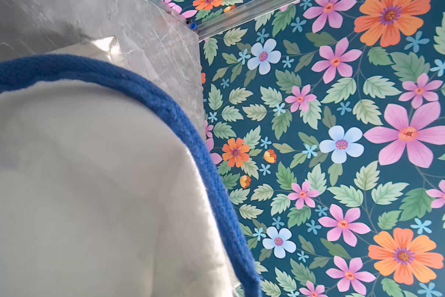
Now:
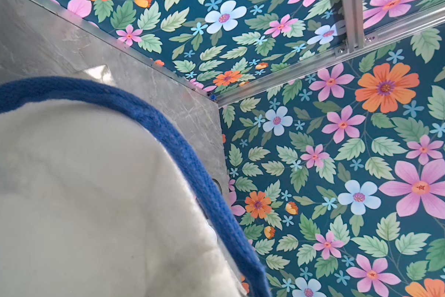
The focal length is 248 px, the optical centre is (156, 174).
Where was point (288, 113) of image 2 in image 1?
[276, 47]
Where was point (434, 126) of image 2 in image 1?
[436, 63]
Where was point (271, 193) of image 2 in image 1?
[250, 140]
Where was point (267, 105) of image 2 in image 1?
[254, 38]
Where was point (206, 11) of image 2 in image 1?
out of view
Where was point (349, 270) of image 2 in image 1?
[321, 219]
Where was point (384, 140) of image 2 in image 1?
[378, 80]
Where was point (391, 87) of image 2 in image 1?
[397, 14]
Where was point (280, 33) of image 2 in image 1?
out of view
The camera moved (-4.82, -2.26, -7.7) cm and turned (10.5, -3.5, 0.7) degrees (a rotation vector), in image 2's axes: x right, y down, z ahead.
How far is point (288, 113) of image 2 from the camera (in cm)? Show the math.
Match in image 1: (276, 47)
Lens distortion: small, but non-square pixels can throw off triangulation
Depth by eye ~ 80.1 cm
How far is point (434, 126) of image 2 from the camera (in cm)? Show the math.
Match in image 1: (436, 63)
Lens distortion: small, but non-square pixels can throw off triangulation
Depth by eye ~ 58.8 cm
